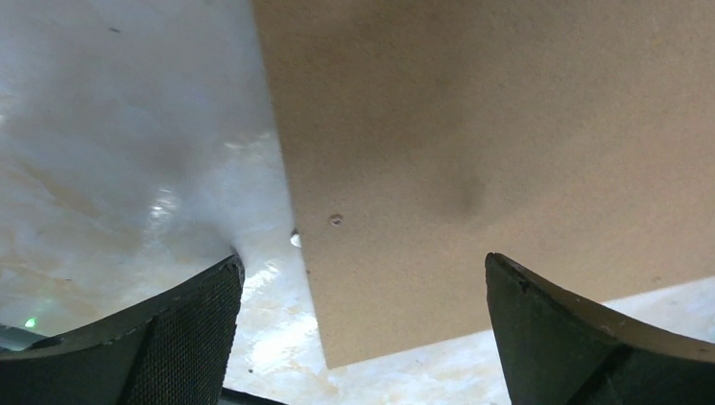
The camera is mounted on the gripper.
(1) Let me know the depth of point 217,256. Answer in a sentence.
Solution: Point 217,256 has a depth from the camera of 145 mm.
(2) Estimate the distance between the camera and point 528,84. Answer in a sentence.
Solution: Point 528,84 appears at a camera distance of 123 mm.
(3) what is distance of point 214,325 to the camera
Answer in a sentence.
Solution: The camera's distance to point 214,325 comes out to 119 mm.
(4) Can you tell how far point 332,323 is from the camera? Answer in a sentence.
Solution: From the viewpoint of this photo, point 332,323 is 190 mm away.
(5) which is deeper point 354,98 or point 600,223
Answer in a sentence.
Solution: In terms of distance to the camera, between point 354,98 and point 600,223 the larger belongs to point 600,223.
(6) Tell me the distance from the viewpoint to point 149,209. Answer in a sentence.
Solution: Point 149,209 sits 125 mm from the camera.
